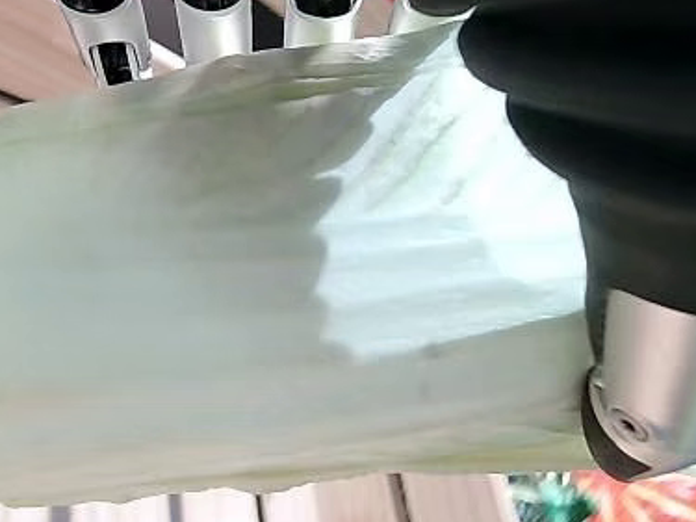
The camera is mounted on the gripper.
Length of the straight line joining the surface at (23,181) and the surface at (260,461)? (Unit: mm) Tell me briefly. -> Between the surface at (23,181) and the surface at (260,461), the distance is 75 mm.
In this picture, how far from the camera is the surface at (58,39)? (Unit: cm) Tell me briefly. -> The distance between the lens and the surface at (58,39) is 25 cm.
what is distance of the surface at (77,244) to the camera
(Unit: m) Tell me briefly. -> The range from the camera to the surface at (77,244) is 0.11 m.
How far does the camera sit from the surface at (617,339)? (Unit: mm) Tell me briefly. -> The surface at (617,339) is at a depth of 87 mm.
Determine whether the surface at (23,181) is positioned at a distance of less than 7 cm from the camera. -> no
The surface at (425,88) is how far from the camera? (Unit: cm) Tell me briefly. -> The depth of the surface at (425,88) is 11 cm.
